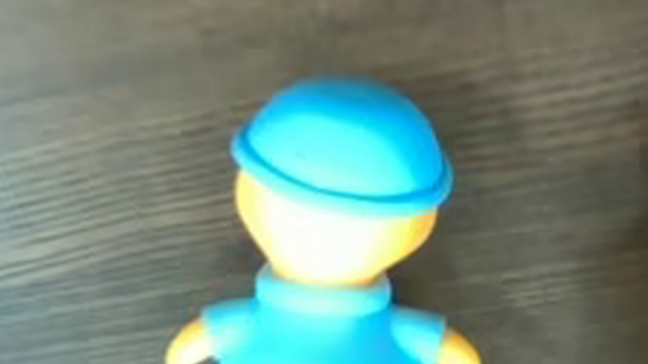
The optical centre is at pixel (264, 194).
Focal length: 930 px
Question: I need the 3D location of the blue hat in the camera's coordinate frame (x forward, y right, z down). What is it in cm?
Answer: [21.6, 1.8, -1.2]

